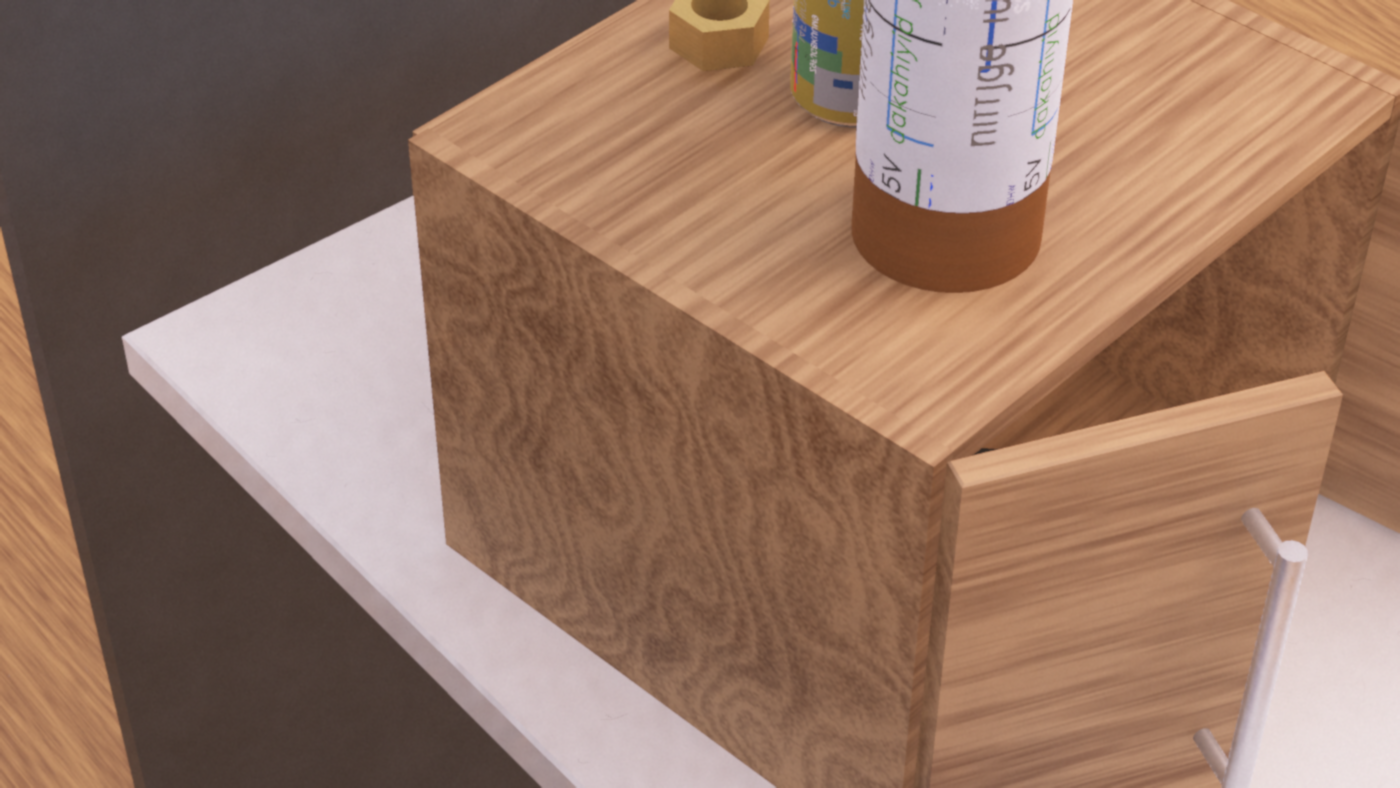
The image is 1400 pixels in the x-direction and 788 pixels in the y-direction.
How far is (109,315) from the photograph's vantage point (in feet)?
4.647

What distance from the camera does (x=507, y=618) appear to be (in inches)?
45.68

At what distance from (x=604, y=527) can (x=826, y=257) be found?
177 mm

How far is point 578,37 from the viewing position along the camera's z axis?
1.086 meters

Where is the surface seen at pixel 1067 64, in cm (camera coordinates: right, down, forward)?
(15.9, -14.3, 107.3)

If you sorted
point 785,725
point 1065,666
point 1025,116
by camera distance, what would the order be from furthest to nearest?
1. point 785,725
2. point 1065,666
3. point 1025,116

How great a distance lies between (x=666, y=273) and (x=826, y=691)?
0.188 meters

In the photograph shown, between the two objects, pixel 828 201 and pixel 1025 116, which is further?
pixel 828 201

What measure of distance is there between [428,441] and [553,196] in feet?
0.907

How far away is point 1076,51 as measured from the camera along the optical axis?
3.545 ft

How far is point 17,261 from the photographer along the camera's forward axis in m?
1.360

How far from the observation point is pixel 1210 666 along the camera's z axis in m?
1.009

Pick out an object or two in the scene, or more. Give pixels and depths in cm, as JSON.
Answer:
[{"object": "nut", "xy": [719, 32], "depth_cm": 105.6}]

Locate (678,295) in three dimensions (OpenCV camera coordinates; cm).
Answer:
(-0.8, -3.8, 95.8)

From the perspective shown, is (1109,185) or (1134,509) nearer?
(1134,509)

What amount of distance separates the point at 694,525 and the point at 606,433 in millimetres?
54

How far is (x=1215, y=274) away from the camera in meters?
1.185

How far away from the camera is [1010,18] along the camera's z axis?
2.874 ft
